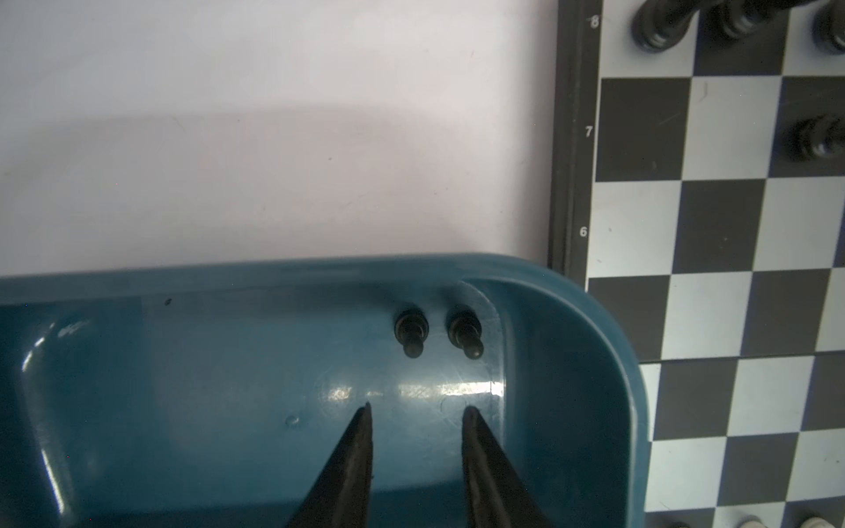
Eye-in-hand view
Describe the move, relative to the hand, that would put the fingertips at the black pawn located at (661, 19). (Unit: metres)
The black pawn located at (661, 19) is 0.084 m right, 0.110 m up and 0.061 m forward.
Give the lateral move that would center the gripper on the blue tray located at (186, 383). (Unit: metres)
Just about 0.106 m left.
how far away is the blue tray from the camera in this shot
(Unit: metres)
Looks like 0.138 m.
